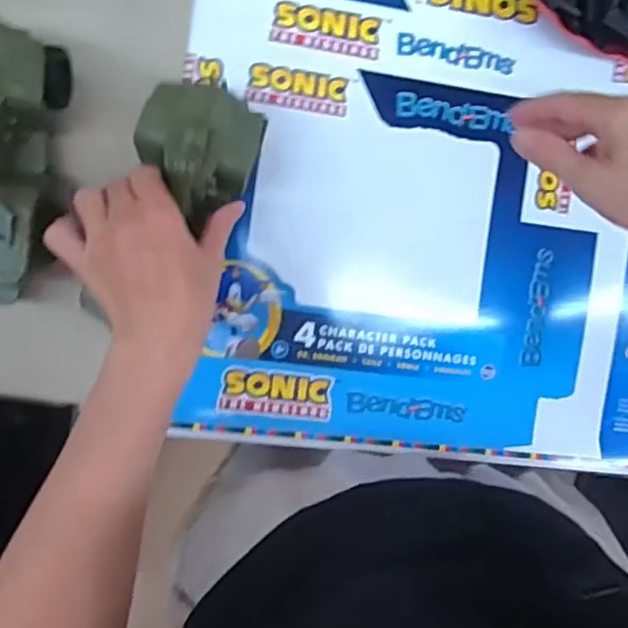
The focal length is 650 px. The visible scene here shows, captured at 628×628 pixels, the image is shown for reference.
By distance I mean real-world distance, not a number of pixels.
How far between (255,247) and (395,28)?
0.208 m

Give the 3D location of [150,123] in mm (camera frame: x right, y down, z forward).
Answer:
(-108, -129, 431)

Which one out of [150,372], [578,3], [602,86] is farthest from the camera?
[602,86]

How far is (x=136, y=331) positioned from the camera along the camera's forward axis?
1.237ft

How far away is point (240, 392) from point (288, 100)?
235 mm

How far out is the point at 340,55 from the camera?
0.493m

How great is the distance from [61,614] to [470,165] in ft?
1.310

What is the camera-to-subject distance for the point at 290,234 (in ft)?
1.699

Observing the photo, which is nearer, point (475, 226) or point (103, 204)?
point (103, 204)

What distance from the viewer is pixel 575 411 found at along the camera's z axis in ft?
1.801

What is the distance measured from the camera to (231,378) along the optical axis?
1.748ft

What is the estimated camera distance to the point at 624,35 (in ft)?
1.489

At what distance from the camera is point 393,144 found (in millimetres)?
512

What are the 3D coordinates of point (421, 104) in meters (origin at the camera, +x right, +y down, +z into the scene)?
(0.088, -0.172, 0.503)

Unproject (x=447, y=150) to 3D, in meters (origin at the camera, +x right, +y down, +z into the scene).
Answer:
(0.110, -0.136, 0.510)

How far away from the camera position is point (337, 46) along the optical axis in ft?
1.608

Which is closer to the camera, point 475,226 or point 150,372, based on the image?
point 150,372

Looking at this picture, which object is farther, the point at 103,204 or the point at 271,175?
the point at 271,175

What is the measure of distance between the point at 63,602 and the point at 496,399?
1.140ft

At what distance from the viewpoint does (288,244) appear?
0.518m

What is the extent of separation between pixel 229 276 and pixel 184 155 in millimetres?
119

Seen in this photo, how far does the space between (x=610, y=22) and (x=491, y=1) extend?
97 mm

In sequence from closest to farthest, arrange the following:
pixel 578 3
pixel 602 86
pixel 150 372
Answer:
pixel 150 372 → pixel 578 3 → pixel 602 86
